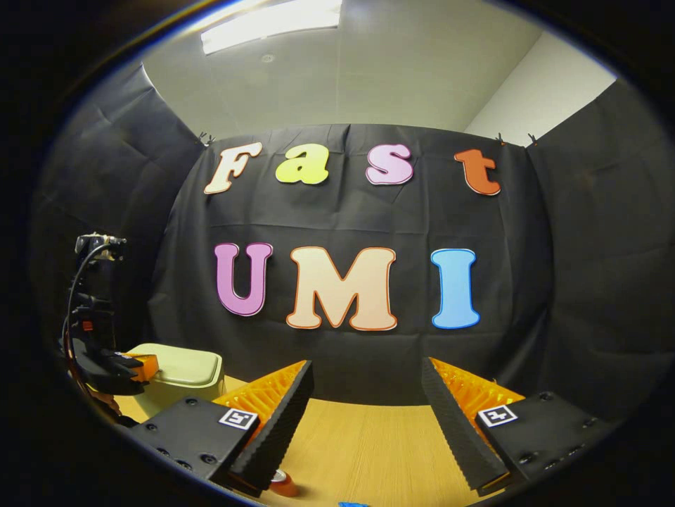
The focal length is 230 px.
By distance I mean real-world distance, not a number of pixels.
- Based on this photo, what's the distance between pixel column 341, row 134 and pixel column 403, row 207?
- 542 mm.
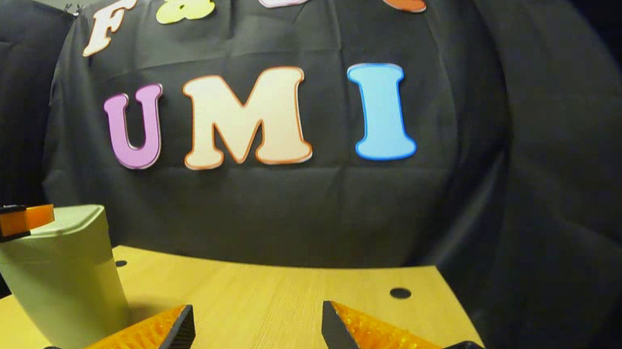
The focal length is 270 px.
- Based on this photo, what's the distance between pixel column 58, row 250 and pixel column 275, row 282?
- 556 mm.
